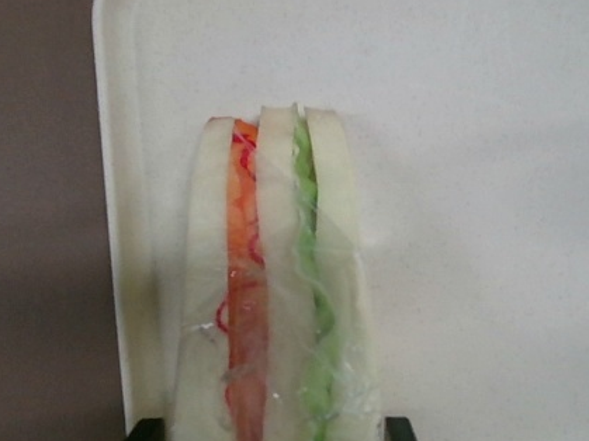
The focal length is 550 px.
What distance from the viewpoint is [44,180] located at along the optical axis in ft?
0.677

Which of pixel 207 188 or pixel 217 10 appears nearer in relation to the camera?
pixel 207 188

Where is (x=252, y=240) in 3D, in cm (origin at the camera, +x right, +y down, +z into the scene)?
(-1.2, 0.6, 15.9)

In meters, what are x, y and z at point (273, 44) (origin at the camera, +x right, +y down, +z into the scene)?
(-0.007, -0.064, 0.199)

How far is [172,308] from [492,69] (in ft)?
0.485

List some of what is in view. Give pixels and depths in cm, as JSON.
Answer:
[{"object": "sandwich", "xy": [274, 339], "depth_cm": 14.7}, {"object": "tray", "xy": [570, 156], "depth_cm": 19.8}]

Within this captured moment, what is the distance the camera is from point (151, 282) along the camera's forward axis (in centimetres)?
20.5

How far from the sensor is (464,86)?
7.77 inches

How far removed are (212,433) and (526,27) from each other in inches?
6.86

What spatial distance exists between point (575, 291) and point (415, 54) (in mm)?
109

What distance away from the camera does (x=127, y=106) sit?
0.199 meters

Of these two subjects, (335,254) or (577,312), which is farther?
(577,312)

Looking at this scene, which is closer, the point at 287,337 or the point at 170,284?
the point at 287,337

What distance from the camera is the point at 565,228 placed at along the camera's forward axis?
19.9 centimetres

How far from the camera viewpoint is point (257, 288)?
0.152 m

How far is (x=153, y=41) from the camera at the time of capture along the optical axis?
199 millimetres

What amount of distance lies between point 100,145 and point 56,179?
20 millimetres

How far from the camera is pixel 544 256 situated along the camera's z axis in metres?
0.200
